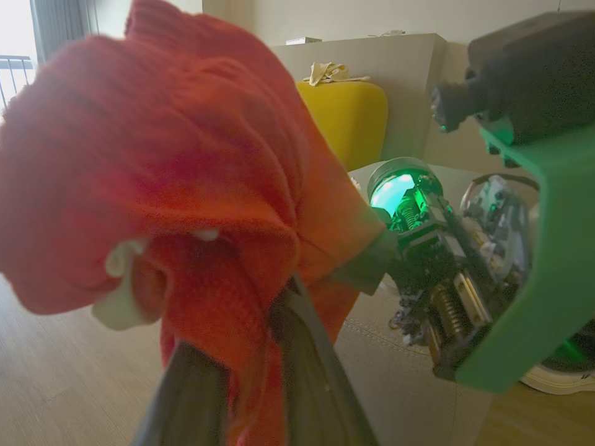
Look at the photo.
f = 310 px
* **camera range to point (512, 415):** 27.7 in
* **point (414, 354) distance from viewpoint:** 15.0 in
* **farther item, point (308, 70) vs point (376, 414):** point (308, 70)
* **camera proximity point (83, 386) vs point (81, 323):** point (83, 386)
